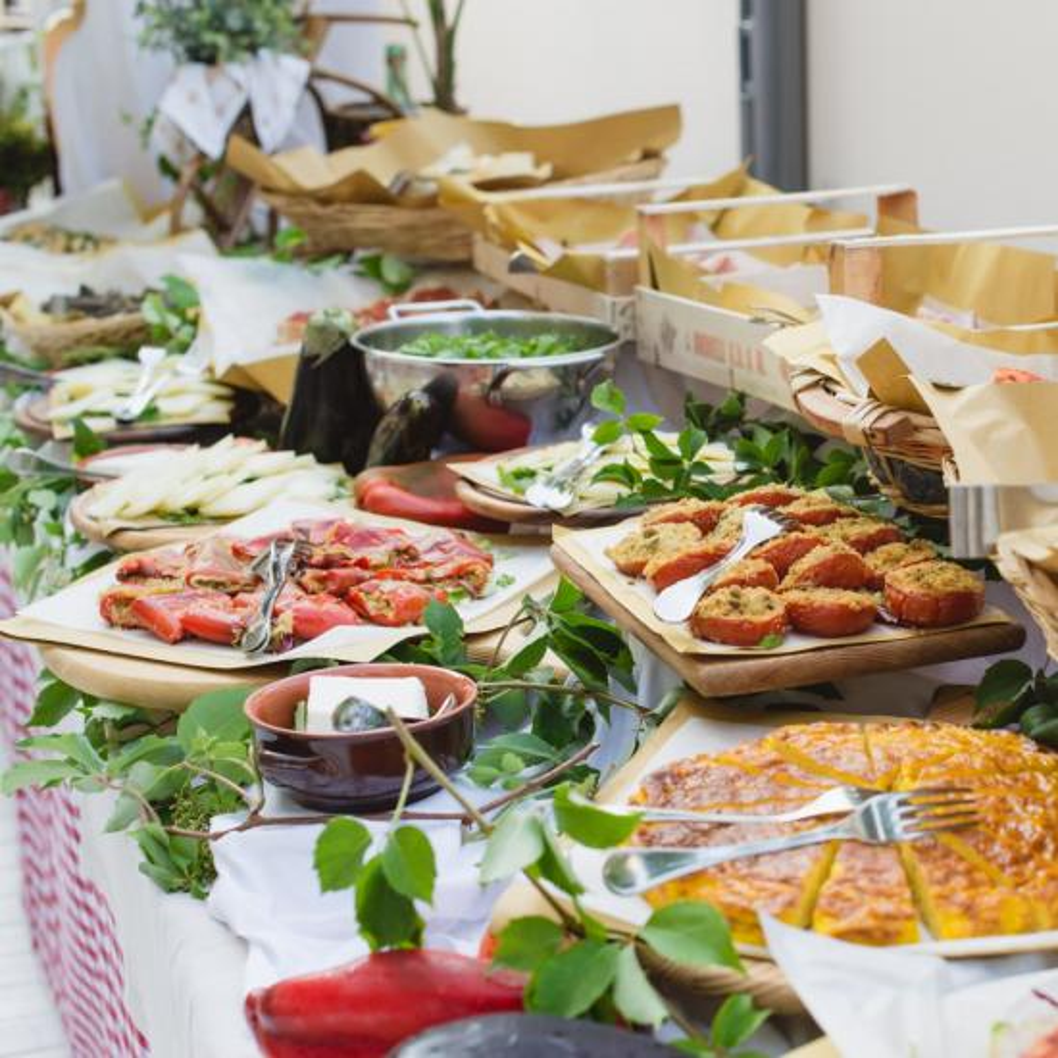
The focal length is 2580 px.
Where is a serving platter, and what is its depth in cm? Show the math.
Pixel: (195, 680)
Edge pixels: (52, 672), (556, 660)
Size in the image = √((556 - 52)² + (672 - 660)²) = 504 px
Actual size ≈ 37.5 cm
Distance = focal length × actual size / size in the image = 2580 × 37.5 / 504 = 192.0 cm
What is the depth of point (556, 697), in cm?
183.5
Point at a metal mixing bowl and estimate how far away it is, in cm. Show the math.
Pixel: (493, 381)
Edge pixels: (354, 343), (608, 377)
Size in the image = √((608 - 354)² + (377 - 343)²) = 256 px
Actual size ≈ 23.8 cm
Distance = focal length × actual size / size in the image = 2580 × 23.8 / 256 = 239.9 cm
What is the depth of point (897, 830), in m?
1.535
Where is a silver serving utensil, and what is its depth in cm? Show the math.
Pixel: (853, 828)
Edge pixels: (603, 878), (972, 805)
Size in the image = √((972 - 603)² + (878 - 805)²) = 376 px
Actual size ≈ 22.5 cm
Distance = focal length × actual size / size in the image = 2580 × 22.5 / 376 = 154.4 cm
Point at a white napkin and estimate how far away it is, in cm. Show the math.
Pixel: (327, 920)
Edge pixels: (208, 905), (501, 885)
Size in the image = √((501 - 208)² + (905 - 885)²) = 294 px
Actual size ≈ 18.7 cm
Distance = focal length × actual size / size in the image = 2580 × 18.7 / 294 = 164.1 cm
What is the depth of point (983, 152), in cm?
286.5
